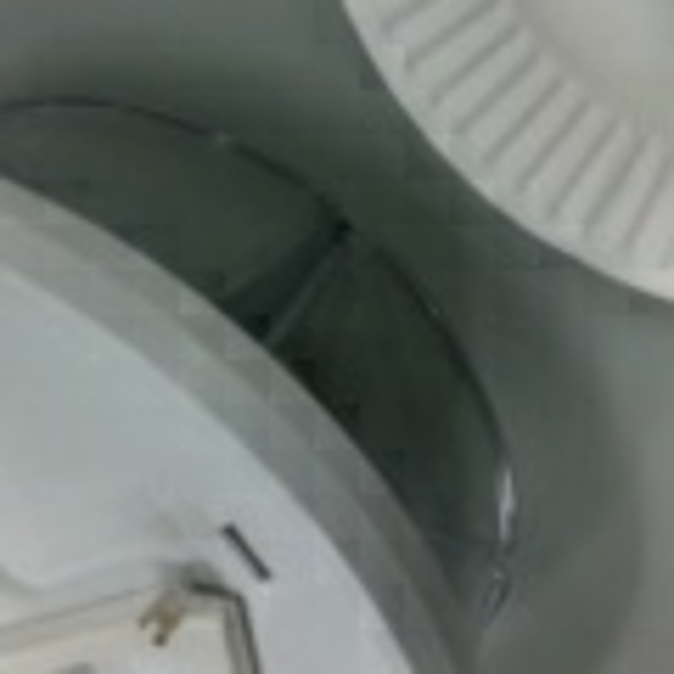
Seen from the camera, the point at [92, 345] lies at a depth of 15.4 centimetres.
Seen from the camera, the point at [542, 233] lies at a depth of 19.4 centimetres.
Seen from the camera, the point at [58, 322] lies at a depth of 15.5 centimetres.
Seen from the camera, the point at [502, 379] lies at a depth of 24.4 centimetres.
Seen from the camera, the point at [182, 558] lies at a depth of 19.3 centimetres.
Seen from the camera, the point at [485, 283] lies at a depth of 23.1 centimetres.
